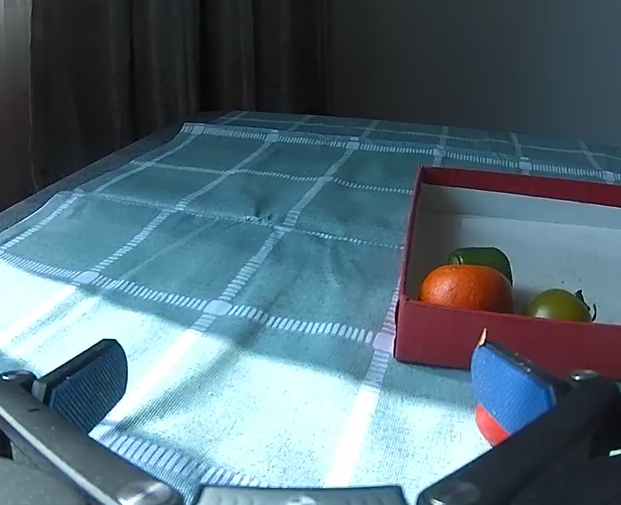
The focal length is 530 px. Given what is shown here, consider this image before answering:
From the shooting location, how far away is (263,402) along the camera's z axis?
0.22 metres

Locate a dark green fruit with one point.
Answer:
[483, 257]

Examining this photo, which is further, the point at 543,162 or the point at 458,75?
the point at 458,75

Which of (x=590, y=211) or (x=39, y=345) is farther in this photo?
(x=590, y=211)

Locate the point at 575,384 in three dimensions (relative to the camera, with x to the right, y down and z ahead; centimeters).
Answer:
(5.3, 2.7, 9.4)

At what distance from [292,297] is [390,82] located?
1122 mm

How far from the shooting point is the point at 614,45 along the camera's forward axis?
98.3 centimetres

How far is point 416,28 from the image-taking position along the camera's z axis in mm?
1205

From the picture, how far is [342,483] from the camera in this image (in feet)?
0.58

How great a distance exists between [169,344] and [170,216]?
0.16m

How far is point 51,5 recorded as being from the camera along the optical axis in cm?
70.7

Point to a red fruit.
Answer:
[491,424]

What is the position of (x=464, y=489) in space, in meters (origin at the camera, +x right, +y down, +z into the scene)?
(0.021, 0.032, 0.064)

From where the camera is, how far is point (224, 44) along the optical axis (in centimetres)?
97.8

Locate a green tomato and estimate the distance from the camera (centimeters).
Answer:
(560,305), 22.5 centimeters

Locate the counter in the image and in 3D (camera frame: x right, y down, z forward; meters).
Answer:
(208, 248), at (-0.066, -0.002, 0.340)

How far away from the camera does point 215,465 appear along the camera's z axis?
183mm

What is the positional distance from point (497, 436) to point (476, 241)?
0.19 m

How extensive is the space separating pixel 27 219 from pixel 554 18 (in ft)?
3.75

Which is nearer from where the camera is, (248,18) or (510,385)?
(510,385)

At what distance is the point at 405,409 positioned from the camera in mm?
214
